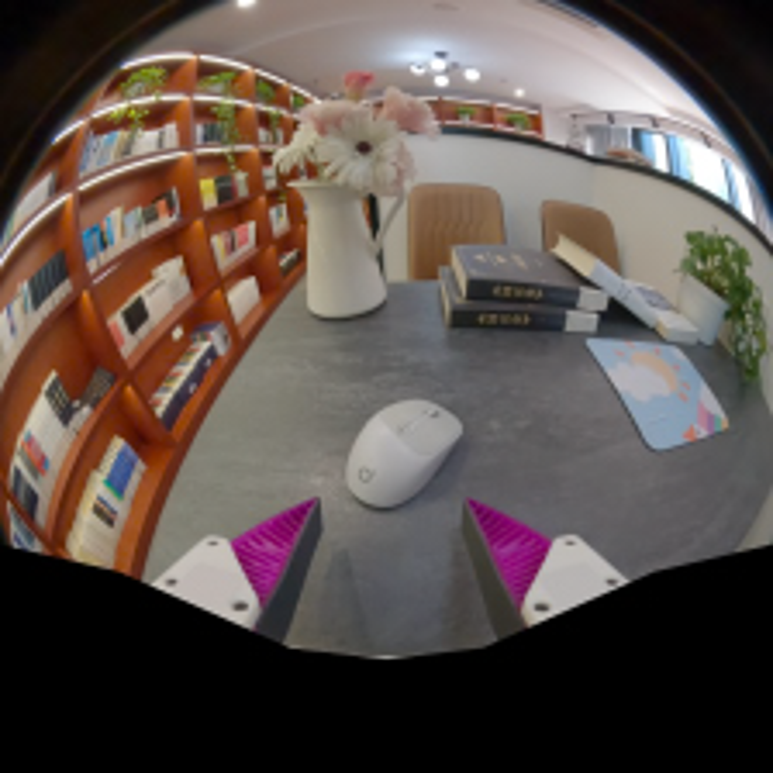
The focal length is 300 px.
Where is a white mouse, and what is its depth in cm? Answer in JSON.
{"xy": [395, 453], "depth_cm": 21.2}
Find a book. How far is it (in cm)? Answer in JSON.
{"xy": [457, 312], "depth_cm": 38.4}
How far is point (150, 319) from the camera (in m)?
1.082
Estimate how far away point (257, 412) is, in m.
0.305
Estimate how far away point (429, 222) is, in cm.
112.1
